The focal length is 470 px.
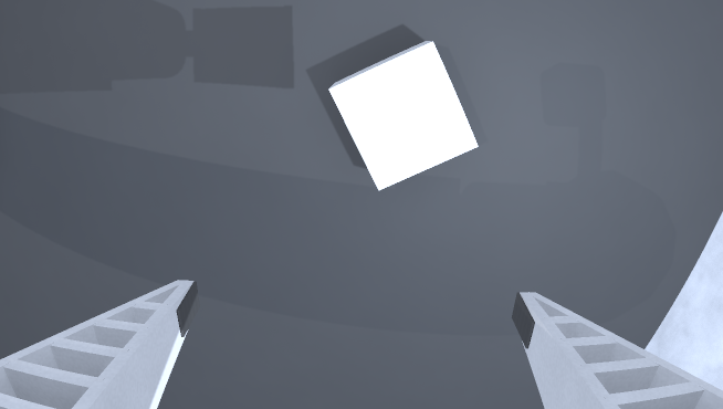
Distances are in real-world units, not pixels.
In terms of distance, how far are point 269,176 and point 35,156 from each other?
0.641 ft

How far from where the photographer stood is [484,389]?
1.213ft

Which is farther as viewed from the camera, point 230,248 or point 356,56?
point 230,248

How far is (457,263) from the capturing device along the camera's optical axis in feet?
1.078

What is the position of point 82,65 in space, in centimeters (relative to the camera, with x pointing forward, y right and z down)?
(28.5, -19.9, -9.8)

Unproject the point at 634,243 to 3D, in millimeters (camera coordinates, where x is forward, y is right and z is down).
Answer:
(321, 210, 31)

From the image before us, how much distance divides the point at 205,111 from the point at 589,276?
305mm

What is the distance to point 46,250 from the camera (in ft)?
1.105

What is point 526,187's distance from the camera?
0.308 m

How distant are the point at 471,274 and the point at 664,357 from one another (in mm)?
469

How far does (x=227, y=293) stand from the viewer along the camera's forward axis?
13.48 inches

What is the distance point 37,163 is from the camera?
1.019 ft

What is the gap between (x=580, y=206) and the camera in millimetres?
311

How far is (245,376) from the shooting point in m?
0.370

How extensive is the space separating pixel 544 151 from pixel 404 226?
10.8 centimetres
